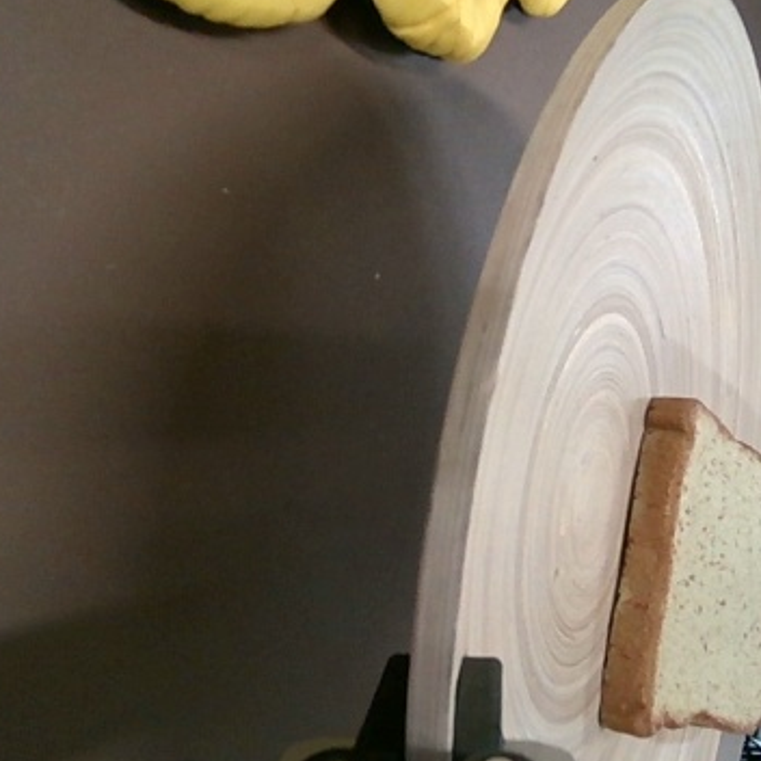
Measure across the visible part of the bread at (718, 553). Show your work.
Actual span ≈ 9.7 cm
Opposite edges: (689, 728), (738, 440)
Span in the image = √((738 − 689)² + (728 − 440)²) = 292 px
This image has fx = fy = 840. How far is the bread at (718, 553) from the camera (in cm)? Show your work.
Distance from the camera = focal length × actual span ÷ span in the image = 840 × 9.7 ÷ 292 = 27.9 cm
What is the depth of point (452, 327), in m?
0.323
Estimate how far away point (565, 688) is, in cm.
23.1
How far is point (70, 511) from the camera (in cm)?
18.8
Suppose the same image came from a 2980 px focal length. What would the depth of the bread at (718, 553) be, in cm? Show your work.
Distance from the camera = focal length × actual span ÷ span in the image = 2980 × 9.7 ÷ 292 = 99.0 cm
